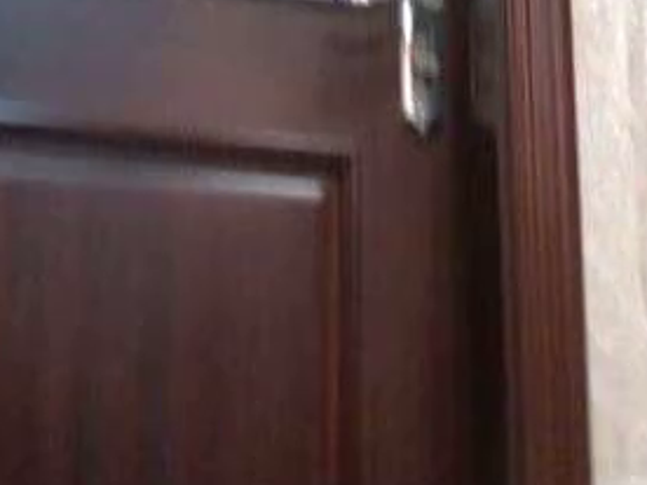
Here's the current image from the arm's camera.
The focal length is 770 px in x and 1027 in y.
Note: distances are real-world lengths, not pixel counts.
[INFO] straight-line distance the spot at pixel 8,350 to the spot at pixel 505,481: 45.5 cm
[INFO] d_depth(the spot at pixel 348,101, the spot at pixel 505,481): 12.2 cm
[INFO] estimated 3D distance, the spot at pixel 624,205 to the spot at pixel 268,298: 35.1 cm
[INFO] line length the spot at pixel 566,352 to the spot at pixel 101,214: 43.8 cm
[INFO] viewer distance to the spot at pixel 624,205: 74.1 cm
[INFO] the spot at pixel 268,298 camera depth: 74.5 cm
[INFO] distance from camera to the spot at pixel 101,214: 72.5 cm
